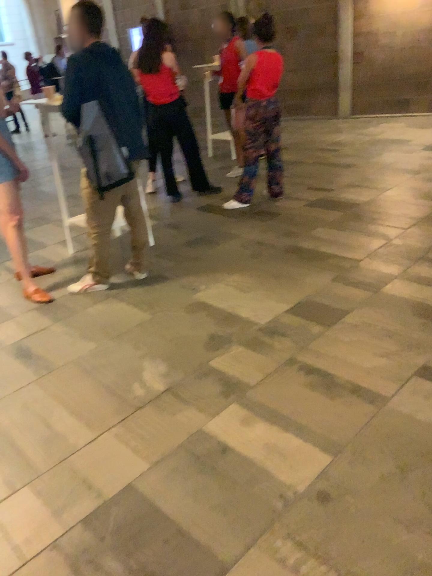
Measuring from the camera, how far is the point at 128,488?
1735 mm

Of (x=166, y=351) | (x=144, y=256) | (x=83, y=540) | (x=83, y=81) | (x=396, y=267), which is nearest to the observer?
(x=83, y=540)

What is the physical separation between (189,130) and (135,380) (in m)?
3.21

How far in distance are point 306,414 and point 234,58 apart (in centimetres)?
349

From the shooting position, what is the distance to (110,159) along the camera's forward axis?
2.80 metres

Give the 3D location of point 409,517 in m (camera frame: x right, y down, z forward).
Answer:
(0.61, 0.74, 1.51)

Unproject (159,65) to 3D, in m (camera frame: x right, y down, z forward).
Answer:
(-0.52, -2.04, 4.51)

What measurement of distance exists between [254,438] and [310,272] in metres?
1.54

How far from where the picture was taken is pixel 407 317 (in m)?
2.56

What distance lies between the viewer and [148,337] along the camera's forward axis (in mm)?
2654

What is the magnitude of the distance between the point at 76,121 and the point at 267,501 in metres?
2.33

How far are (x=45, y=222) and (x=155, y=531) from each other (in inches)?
154

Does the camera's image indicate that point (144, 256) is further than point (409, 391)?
Yes

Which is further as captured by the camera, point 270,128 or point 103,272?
point 270,128

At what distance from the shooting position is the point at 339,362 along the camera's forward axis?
2279 millimetres

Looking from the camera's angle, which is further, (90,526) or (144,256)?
(144,256)

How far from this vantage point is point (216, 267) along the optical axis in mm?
3408

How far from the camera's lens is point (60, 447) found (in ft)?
6.42

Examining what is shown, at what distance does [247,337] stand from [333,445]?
0.85 meters

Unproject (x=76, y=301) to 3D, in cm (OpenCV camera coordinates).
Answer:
(-92, 13, 317)

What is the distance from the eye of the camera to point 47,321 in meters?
2.97

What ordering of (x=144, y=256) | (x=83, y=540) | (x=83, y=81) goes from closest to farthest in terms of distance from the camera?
(x=83, y=540), (x=83, y=81), (x=144, y=256)

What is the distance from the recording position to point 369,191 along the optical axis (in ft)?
14.8
